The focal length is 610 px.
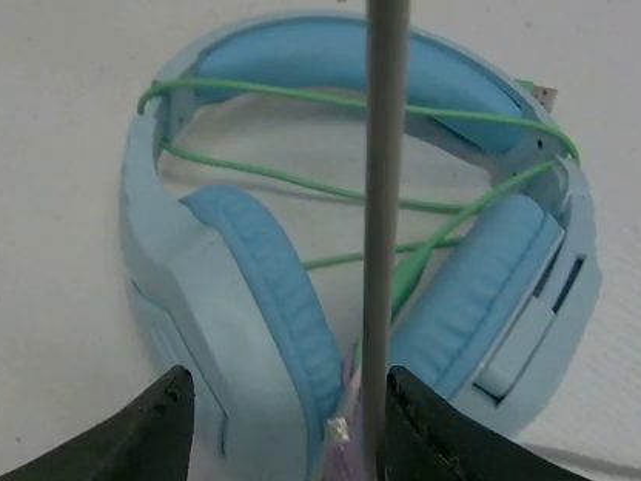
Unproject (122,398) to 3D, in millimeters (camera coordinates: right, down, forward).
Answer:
(-89, 71, 263)

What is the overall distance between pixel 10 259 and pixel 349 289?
168 millimetres

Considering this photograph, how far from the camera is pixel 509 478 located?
0.255ft

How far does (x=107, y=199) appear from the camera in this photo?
30.8 cm

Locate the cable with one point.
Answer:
[515, 119]

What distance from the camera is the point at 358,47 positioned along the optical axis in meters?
0.29

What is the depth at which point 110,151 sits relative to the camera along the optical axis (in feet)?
1.05

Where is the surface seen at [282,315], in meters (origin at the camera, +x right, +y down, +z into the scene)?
(-0.012, 0.024, 0.189)

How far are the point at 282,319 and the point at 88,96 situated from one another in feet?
0.71

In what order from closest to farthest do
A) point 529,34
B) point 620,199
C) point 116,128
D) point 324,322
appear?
point 324,322 → point 620,199 → point 116,128 → point 529,34

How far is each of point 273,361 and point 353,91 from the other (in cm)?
18.1

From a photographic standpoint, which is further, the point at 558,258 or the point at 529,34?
the point at 529,34

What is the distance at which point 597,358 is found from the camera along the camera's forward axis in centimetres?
27.1

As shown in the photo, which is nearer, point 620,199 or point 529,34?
point 620,199

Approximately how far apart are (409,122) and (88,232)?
0.571 ft

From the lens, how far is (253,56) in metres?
0.28

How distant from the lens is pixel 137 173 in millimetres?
226

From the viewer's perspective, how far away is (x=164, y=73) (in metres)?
0.25
